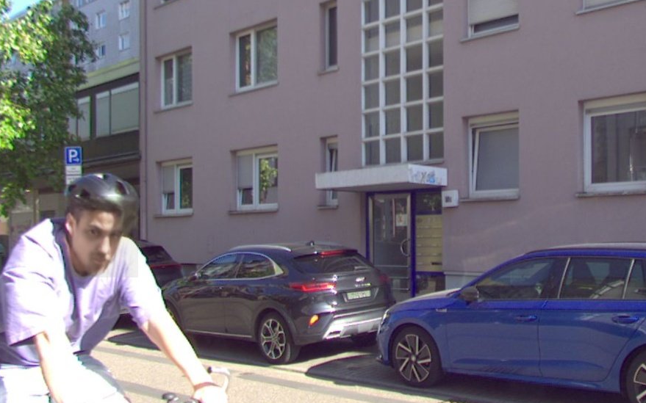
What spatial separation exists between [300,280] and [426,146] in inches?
196

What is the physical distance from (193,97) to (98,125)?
380 inches

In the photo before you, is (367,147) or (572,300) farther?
(367,147)

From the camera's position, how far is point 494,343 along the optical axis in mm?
6898

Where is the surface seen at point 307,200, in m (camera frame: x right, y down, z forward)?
(-0.28, -0.02, 15.61)

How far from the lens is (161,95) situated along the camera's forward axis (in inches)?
806

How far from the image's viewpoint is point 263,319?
31.6ft

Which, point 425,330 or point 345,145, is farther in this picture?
point 345,145

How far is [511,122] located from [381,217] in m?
3.81

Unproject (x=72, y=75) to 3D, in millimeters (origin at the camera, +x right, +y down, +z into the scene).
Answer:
(-6718, -3311, 20899)

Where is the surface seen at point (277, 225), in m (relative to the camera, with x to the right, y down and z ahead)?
(-0.95, 0.53, 16.35)

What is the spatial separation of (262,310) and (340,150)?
5936mm

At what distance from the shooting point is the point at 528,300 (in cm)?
663

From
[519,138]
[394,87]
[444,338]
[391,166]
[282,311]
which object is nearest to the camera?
[444,338]

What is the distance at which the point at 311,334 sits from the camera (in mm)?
8909

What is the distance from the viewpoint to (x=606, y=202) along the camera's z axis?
1064 centimetres

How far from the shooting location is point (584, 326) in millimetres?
6190

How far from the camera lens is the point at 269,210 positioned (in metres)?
16.9

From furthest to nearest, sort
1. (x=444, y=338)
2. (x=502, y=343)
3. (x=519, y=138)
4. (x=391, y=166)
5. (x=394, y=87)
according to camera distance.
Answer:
(x=394, y=87) → (x=391, y=166) → (x=519, y=138) → (x=444, y=338) → (x=502, y=343)

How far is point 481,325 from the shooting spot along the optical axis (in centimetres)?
701

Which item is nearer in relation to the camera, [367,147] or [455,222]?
[455,222]

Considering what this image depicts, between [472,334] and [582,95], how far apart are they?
18.0ft

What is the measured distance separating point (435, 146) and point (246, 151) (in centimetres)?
550
